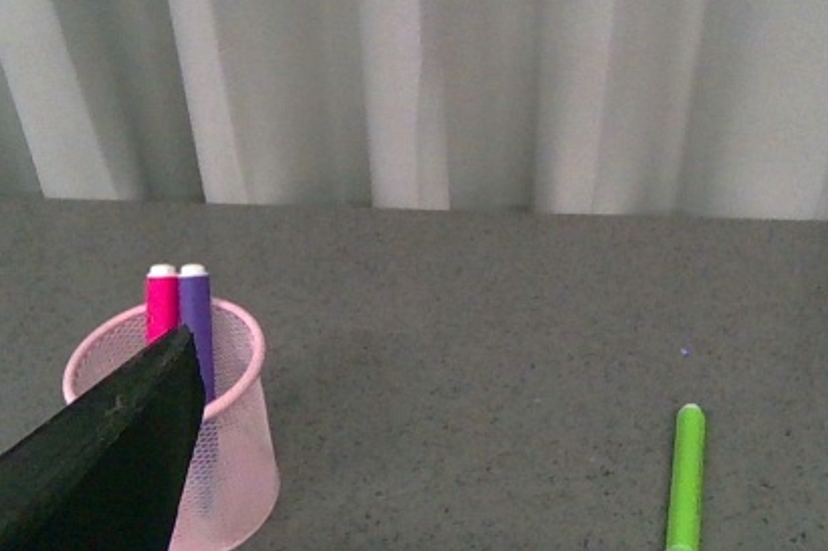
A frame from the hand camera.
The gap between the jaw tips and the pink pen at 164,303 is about 31.6 cm.
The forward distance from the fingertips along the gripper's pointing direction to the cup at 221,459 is 16.9 cm.
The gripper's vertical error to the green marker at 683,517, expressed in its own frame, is 27.1 cm down.
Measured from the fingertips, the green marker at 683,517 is 34.1 cm away.
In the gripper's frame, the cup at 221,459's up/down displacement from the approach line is 21.8 cm down.
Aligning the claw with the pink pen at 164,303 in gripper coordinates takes 14.5 cm left and 17.3 cm down.
